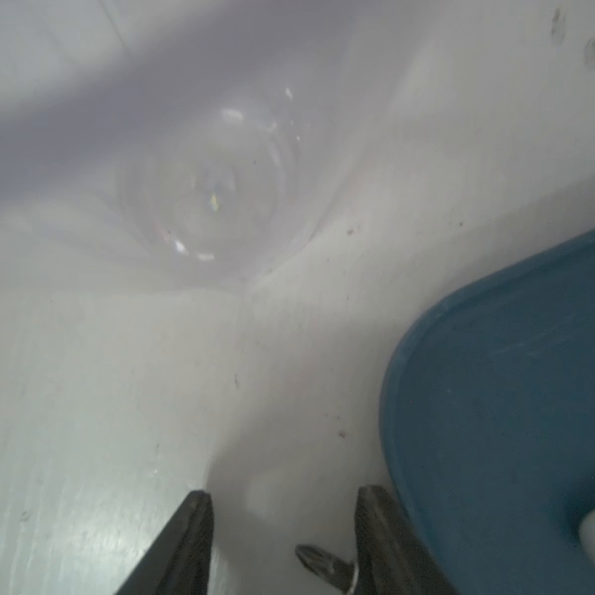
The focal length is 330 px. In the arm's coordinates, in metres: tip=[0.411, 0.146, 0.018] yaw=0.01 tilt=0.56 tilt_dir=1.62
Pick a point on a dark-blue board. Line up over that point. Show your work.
Dark-blue board: pixel (534, 386)
Going straight down, the gripper lands at: (268, 489)
Gap right in the picture ~ 0.079 m
Gap up in the picture ~ 0.029 m
Picture right, in the arm's axes = (cos(yaw), sin(yaw)) = (cos(0.01), sin(0.01)) = (1.000, 0.010)
Picture up, in the arm's axes = (-sin(yaw), cos(yaw)) = (-0.010, 1.000)
Move = gap right * picture right + gap up * picture up = 0.079 * (1.000, 0.010) + 0.029 * (-0.010, 1.000) = (0.079, 0.030) m
New position = tip + move = (0.411, 0.146) + (0.079, 0.030) = (0.490, 0.176) m
Length of the move = sqrt(0.079**2 + 0.030**2) = 0.085 m
Lined up before the move (within 0.02 m)? 0.085 >= 0.02, so no
